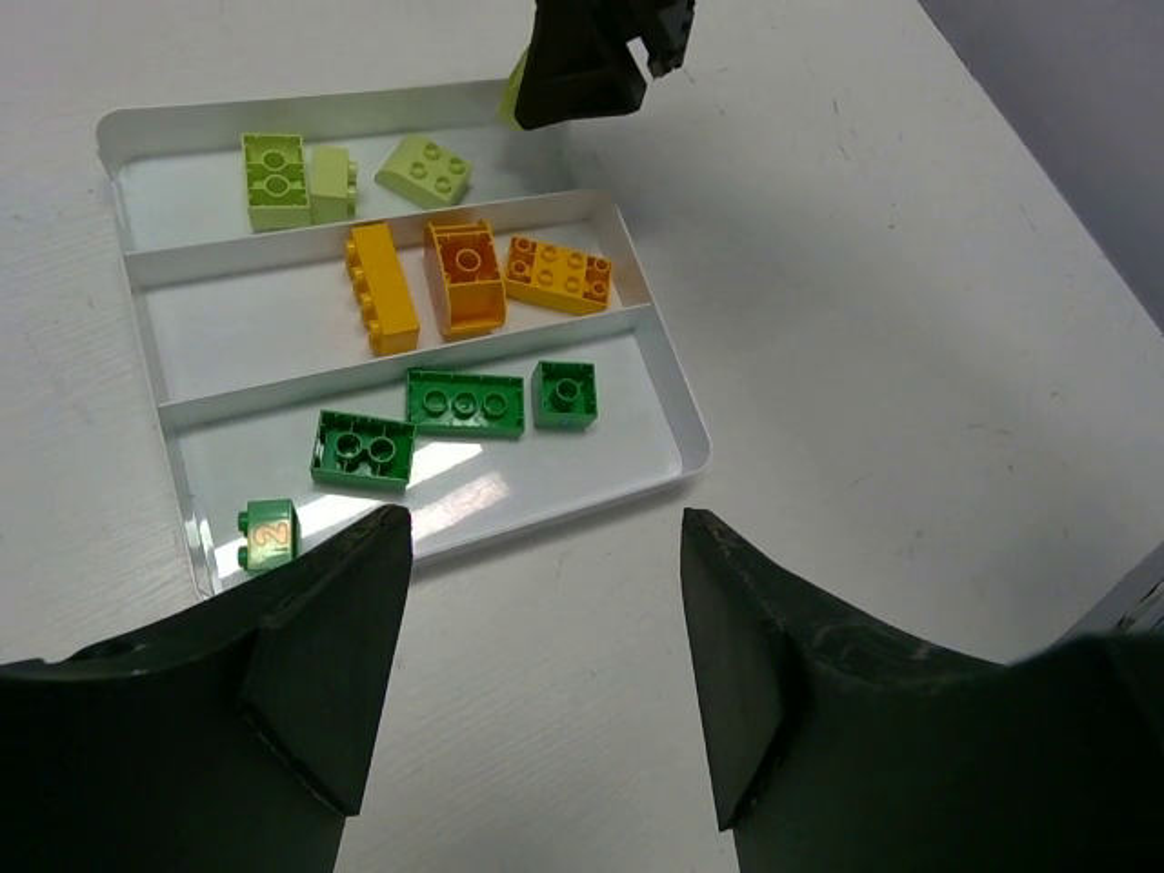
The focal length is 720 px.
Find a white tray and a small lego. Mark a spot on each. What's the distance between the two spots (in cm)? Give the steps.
White tray: pixel (248, 319), depth ≈ 37.7 cm
Small lego: pixel (455, 404), depth ≈ 38.3 cm
Offset in the image plane ≈ 11.9 cm
Depth offset = 38.3 - 37.7 = 0.6 cm
Total distance = √(offset in the image plane² + depth offset²) = √(11.9² + 0.6²) = 11.9 cm
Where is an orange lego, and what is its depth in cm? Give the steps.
Position in the image: (373, 264)
Edge pixels: (360, 225), (400, 352)
Size in pixels = √((400 - 360)² + (352 - 225)²) = 133 px
Real size ≈ 7.0 cm
Depth = focal length · real size / size in pixels = 720 · 7.0 / 133 = 37.9 cm
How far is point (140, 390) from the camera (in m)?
0.355
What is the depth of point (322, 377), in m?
0.358
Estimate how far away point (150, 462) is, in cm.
34.5
